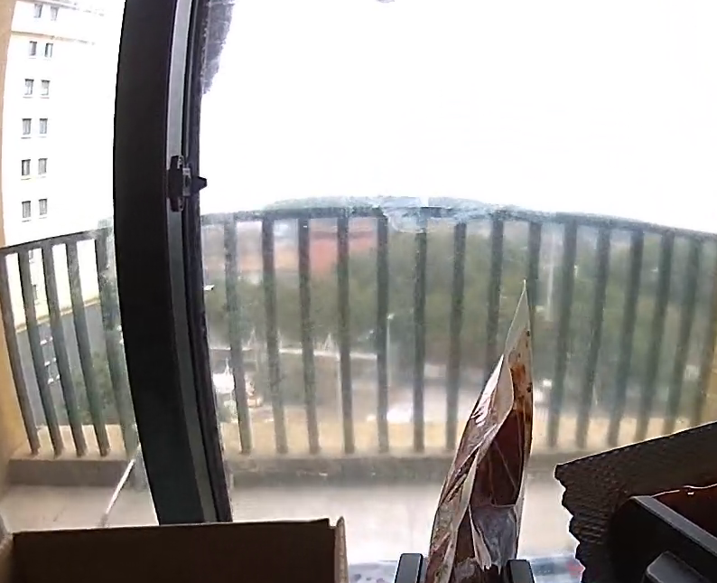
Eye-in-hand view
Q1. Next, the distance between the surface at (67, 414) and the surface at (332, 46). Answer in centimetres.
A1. 219.0 cm

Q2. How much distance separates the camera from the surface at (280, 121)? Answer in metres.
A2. 0.625 m

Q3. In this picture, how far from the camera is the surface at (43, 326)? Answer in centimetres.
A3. 214.1 cm

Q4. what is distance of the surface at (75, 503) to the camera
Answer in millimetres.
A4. 1901 mm

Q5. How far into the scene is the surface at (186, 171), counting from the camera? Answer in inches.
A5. 23.5 in

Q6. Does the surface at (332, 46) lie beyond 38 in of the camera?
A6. nope

